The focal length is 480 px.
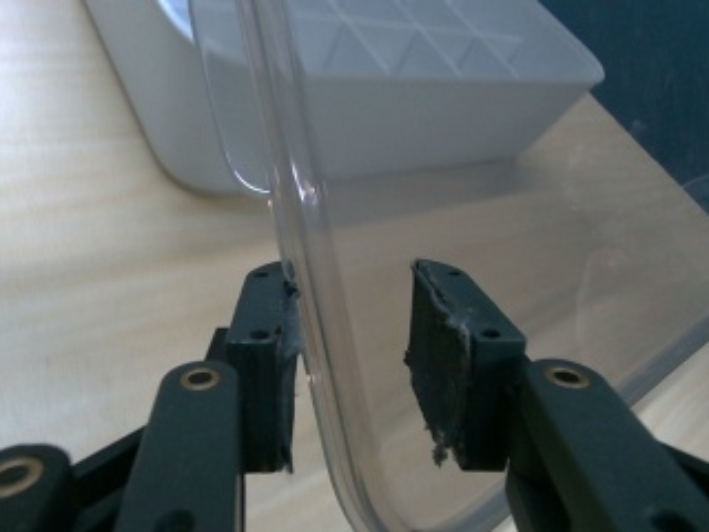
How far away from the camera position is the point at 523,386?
2.82 inches

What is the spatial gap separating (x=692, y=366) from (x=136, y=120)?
39.2cm

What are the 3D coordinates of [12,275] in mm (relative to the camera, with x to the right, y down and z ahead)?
(-128, 4, 169)

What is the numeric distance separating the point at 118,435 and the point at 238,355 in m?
0.11

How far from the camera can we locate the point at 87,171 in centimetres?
20.9

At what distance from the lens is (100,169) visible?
0.698 feet

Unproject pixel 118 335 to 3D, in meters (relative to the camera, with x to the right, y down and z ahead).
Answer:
(-0.090, 0.027, 0.175)

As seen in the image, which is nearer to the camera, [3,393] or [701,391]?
[3,393]

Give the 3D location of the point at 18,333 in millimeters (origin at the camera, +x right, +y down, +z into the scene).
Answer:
(-118, 24, 159)

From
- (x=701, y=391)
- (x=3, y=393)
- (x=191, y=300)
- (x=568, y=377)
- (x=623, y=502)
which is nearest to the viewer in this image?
(x=623, y=502)

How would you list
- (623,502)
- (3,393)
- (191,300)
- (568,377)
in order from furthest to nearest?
1. (191,300)
2. (3,393)
3. (568,377)
4. (623,502)

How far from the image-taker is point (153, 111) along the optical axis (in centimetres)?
20.9

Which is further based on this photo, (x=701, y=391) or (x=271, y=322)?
(x=701, y=391)

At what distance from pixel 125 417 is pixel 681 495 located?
0.16 meters

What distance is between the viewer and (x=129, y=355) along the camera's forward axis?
0.17m

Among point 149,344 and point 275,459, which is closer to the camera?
point 275,459

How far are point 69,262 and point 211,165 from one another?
2.86 inches

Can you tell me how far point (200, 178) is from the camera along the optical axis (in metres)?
0.22

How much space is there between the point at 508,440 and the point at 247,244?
173mm

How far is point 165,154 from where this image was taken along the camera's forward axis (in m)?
0.22

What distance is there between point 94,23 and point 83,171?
0.375ft

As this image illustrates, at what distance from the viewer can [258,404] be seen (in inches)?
2.91

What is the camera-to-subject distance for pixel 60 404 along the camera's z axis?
0.504 ft
